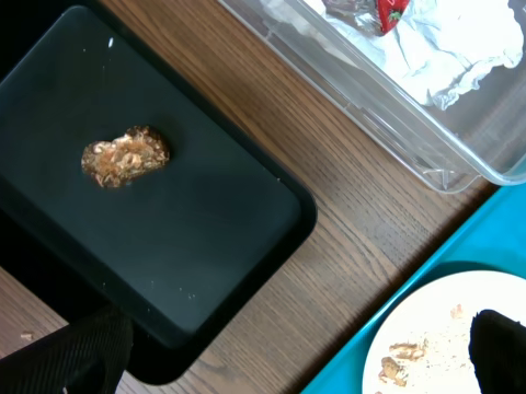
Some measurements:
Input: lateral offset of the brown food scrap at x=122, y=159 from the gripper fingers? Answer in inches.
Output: Maybe 5.5 in to the left.
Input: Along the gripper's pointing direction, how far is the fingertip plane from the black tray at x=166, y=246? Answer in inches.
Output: Still 7.0 in.
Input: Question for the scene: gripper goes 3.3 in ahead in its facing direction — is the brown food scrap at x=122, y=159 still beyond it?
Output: Yes.
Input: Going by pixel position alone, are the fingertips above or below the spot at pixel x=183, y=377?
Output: In the picture, the fingertips are above the spot at pixel x=183, y=377.
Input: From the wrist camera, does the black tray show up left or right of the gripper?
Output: I'm going with left.
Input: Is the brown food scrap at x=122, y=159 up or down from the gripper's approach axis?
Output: Move down.
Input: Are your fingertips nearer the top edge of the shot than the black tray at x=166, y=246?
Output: No.
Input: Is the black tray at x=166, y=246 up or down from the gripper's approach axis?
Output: Go down.
